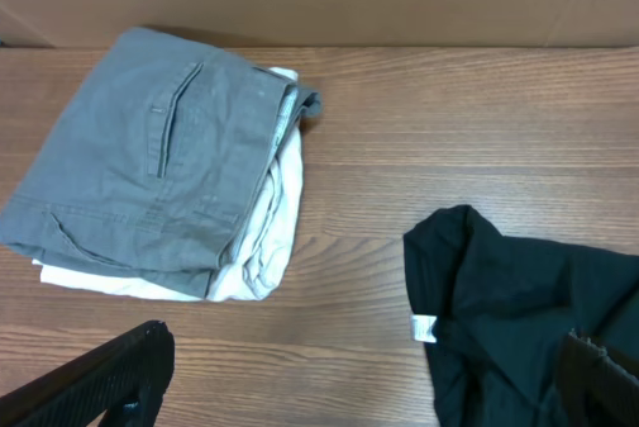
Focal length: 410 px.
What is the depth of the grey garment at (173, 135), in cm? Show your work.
Actual size ≈ 26.9 cm
Edge pixels: (93, 273), (223, 51)
Size in pixels = √((223 − 93)² + (273 − 51)²) = 257 px
Depth = focal length × actual size / size in pixels = 410 × 26.9 / 257 = 42.9 cm
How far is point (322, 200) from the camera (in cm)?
49.7
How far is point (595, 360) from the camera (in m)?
0.080
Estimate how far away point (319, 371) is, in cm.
44.9
